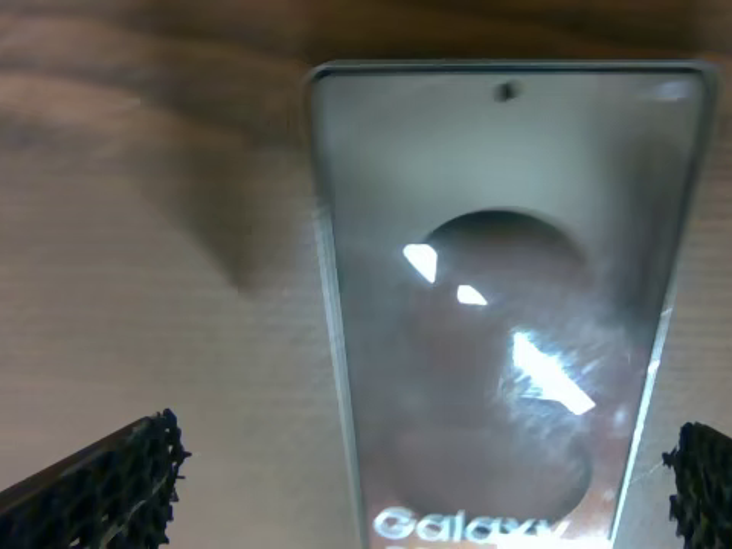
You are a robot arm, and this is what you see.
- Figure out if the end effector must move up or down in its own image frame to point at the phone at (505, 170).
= up
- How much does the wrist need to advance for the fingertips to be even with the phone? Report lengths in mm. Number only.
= 28
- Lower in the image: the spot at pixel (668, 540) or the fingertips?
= the spot at pixel (668, 540)
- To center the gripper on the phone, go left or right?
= right
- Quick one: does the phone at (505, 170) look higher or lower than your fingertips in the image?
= higher
